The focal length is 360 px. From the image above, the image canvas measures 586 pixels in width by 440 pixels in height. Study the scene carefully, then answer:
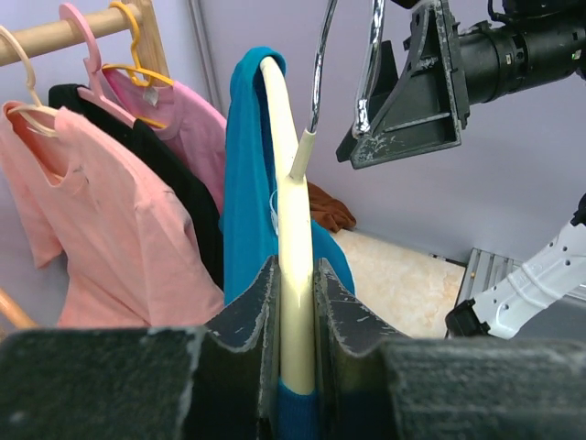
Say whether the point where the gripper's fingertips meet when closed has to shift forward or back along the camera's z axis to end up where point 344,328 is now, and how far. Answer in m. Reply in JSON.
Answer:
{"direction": "back", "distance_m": 0.072}

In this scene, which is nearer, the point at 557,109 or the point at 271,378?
the point at 271,378

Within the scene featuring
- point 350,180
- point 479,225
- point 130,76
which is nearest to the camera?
point 130,76

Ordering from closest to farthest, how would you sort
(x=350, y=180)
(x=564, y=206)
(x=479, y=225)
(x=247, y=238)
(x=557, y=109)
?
(x=247, y=238)
(x=557, y=109)
(x=564, y=206)
(x=479, y=225)
(x=350, y=180)

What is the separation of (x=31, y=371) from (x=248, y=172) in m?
0.170

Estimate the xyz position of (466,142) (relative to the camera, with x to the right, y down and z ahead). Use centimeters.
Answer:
(34.5, -15.9, 72.6)

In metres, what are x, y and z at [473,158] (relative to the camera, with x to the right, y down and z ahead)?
(0.365, -0.129, 0.737)

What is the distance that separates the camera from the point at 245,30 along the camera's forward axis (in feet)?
2.716

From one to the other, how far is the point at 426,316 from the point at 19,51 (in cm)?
77.2

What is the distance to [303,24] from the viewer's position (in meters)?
0.753

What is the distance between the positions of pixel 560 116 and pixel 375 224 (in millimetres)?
479

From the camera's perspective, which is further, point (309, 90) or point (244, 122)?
point (309, 90)

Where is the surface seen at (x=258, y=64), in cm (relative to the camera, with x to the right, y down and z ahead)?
(-2.3, -9.0, 20.5)

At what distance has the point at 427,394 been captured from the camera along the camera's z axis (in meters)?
0.030

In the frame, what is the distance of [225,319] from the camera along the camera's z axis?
0.276 feet

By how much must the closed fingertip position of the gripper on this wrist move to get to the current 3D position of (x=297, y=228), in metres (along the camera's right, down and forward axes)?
(-0.001, -0.016, -0.017)

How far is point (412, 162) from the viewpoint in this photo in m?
0.819

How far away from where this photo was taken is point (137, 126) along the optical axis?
1.517 ft

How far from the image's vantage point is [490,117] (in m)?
0.674

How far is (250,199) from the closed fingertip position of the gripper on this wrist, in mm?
58

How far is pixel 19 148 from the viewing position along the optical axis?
502 millimetres

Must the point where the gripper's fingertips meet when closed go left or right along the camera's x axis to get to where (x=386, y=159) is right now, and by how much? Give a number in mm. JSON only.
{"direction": "right", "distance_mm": 68}

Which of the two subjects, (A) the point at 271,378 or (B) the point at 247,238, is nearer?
(A) the point at 271,378

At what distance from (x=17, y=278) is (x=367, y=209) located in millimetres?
799

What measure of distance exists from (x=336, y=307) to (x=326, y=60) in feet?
2.578

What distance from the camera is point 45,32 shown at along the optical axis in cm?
40.7

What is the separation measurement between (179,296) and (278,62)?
0.306m
